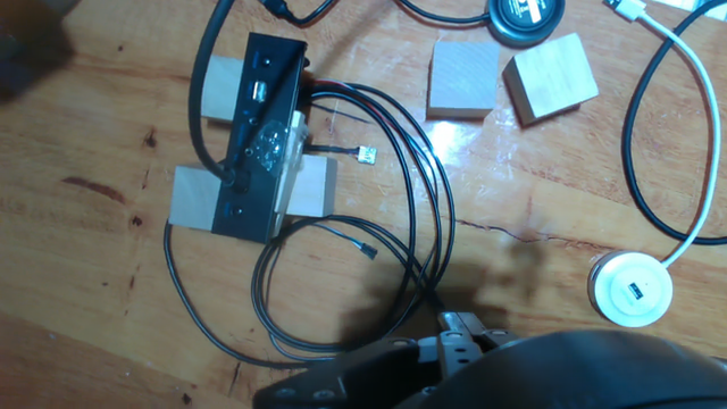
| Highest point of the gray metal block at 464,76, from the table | 2.1 inches. |
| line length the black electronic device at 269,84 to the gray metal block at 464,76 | 5.6 inches. |
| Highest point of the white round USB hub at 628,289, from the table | 0.8 inches. |
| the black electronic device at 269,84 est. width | 1.6 inches. |
